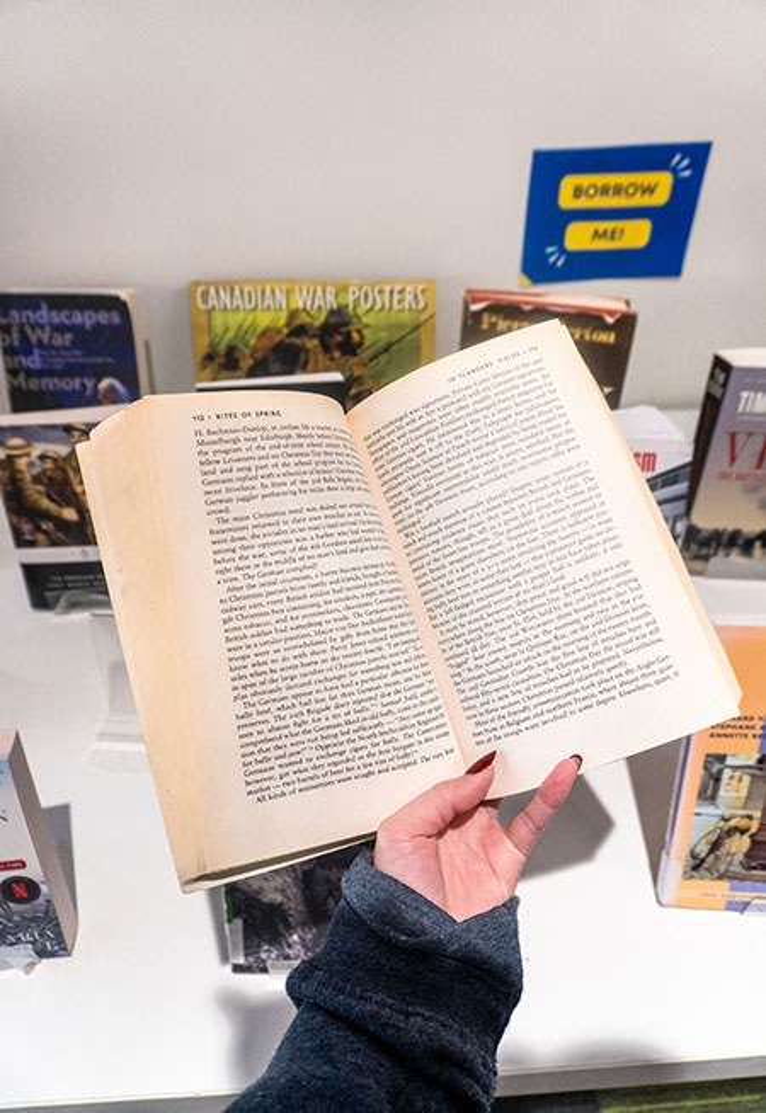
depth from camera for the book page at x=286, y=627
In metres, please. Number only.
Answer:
0.447
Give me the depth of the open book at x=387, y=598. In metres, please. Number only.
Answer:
0.471
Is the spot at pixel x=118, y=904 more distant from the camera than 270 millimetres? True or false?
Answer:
true
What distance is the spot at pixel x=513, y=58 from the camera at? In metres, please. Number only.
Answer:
0.665
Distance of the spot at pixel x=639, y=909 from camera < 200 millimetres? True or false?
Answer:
false
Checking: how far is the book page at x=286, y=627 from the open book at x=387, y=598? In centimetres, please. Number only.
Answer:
5.0
